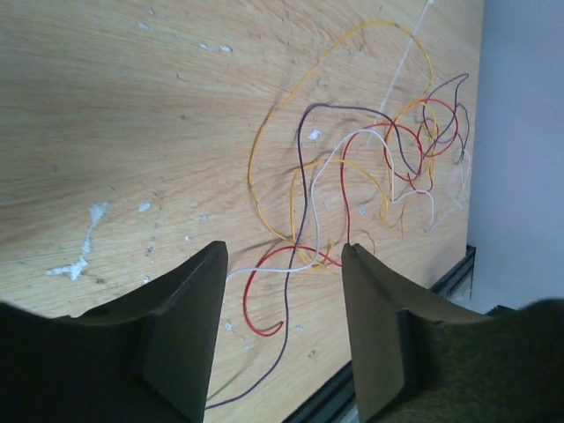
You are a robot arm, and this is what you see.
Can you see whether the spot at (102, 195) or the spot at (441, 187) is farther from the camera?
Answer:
spot at (441, 187)
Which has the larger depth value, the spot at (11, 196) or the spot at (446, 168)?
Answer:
spot at (446, 168)
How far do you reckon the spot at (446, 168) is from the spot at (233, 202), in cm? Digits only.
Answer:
45
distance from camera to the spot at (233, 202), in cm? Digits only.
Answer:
23
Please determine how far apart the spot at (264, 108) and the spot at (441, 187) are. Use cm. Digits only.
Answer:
42
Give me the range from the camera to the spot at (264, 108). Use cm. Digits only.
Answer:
25
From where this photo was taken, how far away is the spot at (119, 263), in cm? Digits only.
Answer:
18
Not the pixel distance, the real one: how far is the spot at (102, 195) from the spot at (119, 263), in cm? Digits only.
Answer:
4
